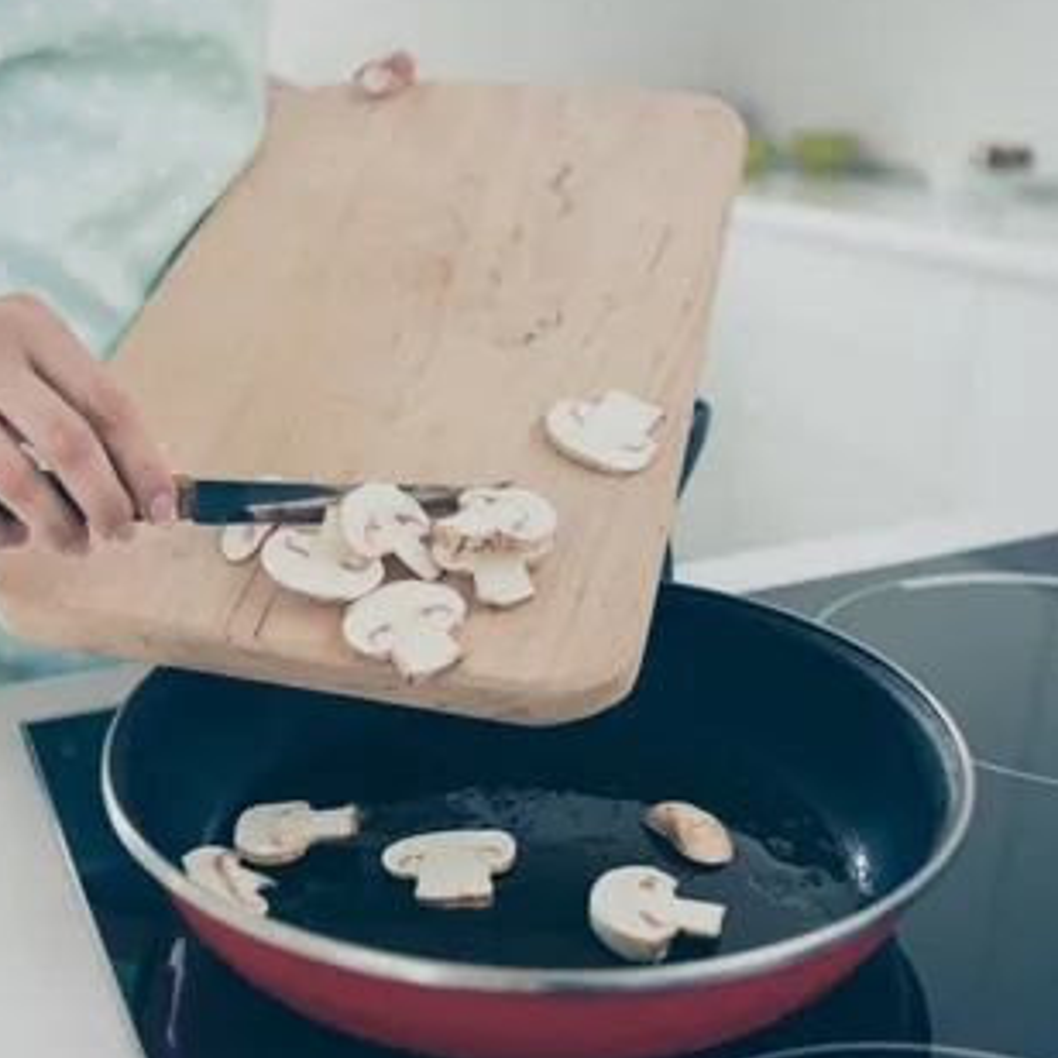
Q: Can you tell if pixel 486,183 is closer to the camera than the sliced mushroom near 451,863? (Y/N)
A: N
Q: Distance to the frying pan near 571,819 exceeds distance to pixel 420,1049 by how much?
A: Roughly 12.6 centimeters
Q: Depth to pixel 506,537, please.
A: Roughly 72.1 centimeters
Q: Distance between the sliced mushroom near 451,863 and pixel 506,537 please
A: Roughly 13.0 centimeters
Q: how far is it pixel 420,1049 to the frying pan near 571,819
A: Roughly 15.0 centimeters
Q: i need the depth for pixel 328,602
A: Roughly 70.9 centimeters
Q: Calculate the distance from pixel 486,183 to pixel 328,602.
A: Roughly 33.9 centimeters
